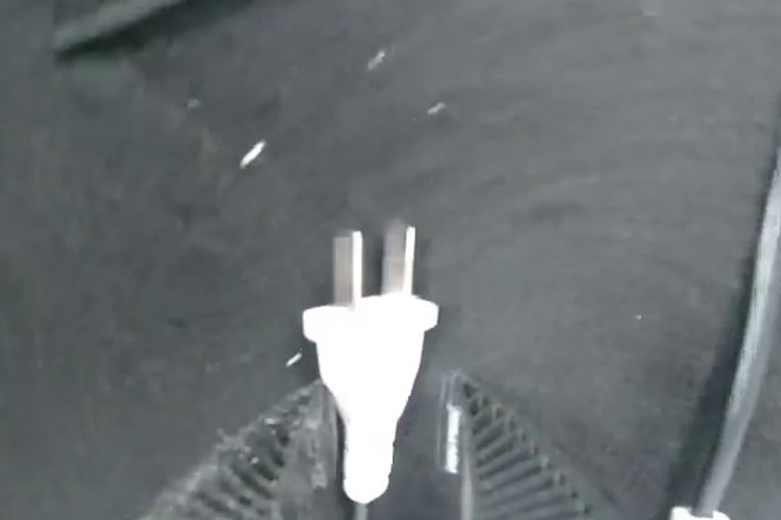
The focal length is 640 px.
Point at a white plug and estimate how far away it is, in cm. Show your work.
Position in the image: (369, 338)
Opposite edges: (315, 344), (415, 374)
Span in the image = √((415 − 315)² + (374 − 344)²) = 104 px
Real span ≈ 1.9 cm
Distance from the camera = focal length × real span / span in the image = 640 × 1.9 / 104 = 11.7 cm
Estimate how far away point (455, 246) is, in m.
0.125
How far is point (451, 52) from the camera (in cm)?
11.8
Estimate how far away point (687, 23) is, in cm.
12.1
